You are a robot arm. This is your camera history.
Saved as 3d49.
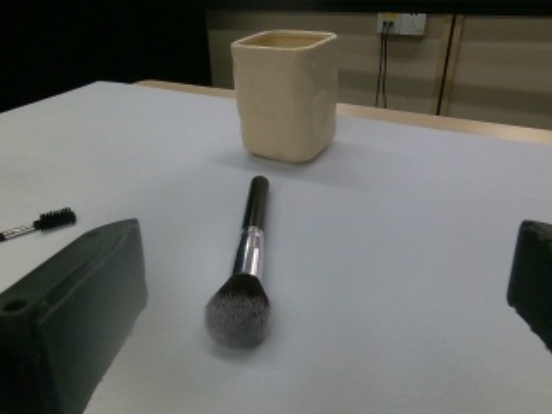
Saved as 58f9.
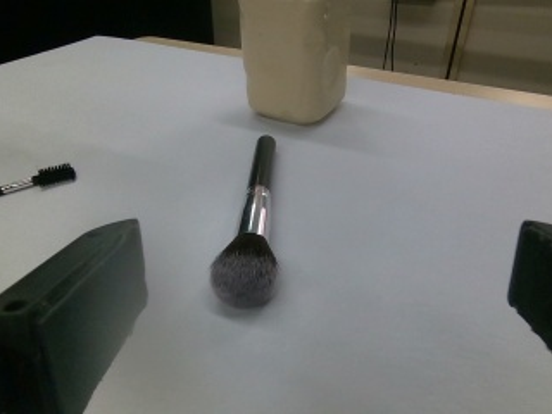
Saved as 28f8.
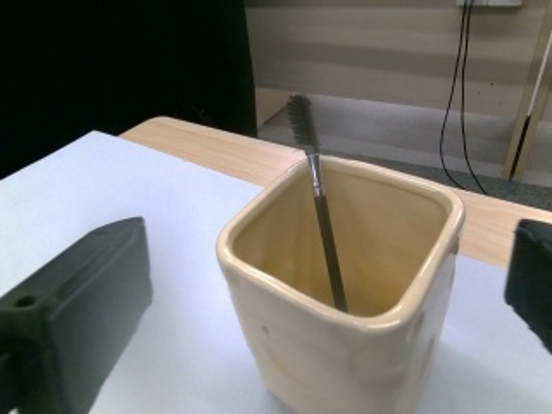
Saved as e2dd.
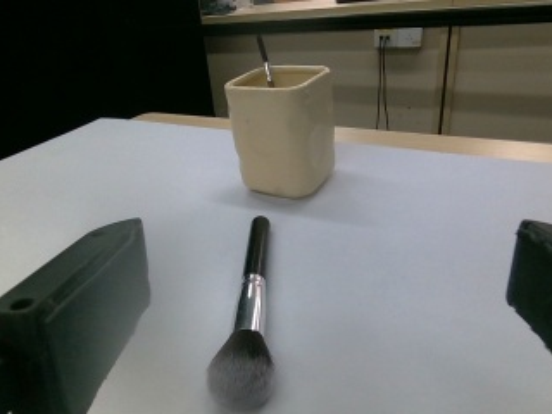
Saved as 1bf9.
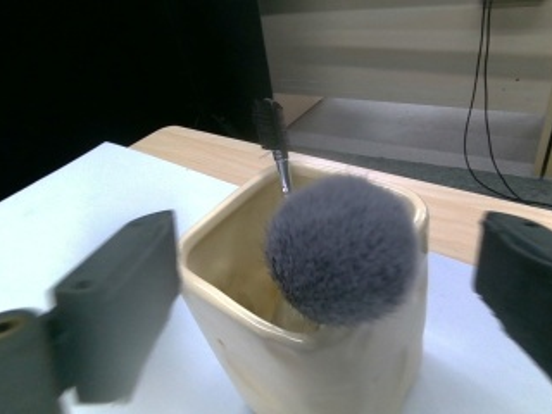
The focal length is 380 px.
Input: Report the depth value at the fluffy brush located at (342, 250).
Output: ~3 in
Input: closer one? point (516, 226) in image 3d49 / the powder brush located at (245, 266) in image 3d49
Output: the powder brush located at (245, 266) in image 3d49
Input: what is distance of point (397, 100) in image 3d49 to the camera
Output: ~59 in
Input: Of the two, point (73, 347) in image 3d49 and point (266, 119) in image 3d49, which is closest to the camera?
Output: point (73, 347) in image 3d49
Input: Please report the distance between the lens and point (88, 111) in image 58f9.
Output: ~16 in
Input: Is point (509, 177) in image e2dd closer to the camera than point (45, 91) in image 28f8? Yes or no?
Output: yes
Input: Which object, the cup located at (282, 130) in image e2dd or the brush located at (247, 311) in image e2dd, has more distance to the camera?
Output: the cup
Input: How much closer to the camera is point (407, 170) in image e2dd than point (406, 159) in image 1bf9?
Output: 45 in
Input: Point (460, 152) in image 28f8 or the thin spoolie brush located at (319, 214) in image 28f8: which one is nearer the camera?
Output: the thin spoolie brush located at (319, 214) in image 28f8
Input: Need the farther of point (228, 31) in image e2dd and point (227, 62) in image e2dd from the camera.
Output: point (227, 62) in image e2dd
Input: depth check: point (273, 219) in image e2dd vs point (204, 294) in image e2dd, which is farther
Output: point (273, 219) in image e2dd
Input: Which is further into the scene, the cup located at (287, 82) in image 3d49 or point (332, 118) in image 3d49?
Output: point (332, 118) in image 3d49
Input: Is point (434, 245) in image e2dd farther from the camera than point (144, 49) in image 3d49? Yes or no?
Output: no
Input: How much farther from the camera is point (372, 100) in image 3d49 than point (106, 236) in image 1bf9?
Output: 46 in
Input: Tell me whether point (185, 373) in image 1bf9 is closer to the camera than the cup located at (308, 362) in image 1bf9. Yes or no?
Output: no
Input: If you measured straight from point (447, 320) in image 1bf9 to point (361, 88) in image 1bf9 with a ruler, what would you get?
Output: ~53 in
